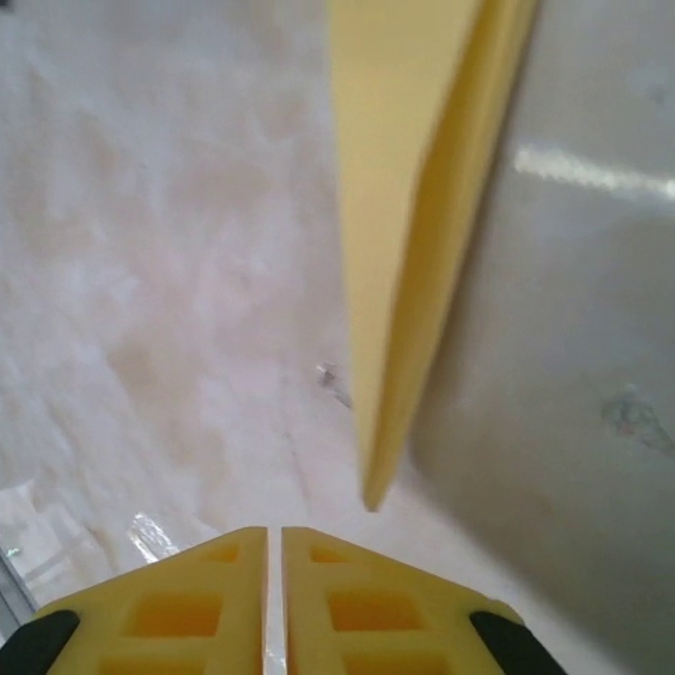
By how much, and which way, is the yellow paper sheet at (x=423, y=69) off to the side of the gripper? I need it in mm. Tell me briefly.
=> From here, 23mm right.
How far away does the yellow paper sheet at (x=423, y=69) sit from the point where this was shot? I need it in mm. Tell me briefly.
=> Somewhere near 85mm.
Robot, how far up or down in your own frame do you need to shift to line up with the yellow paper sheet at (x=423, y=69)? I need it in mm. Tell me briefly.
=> Go 74mm up.
